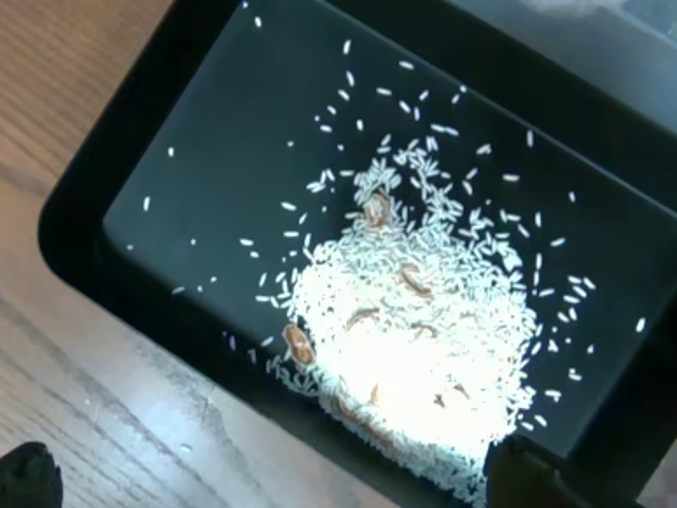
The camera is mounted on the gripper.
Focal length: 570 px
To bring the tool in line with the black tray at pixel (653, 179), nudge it right.
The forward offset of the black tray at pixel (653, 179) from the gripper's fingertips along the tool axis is 17.6 cm.
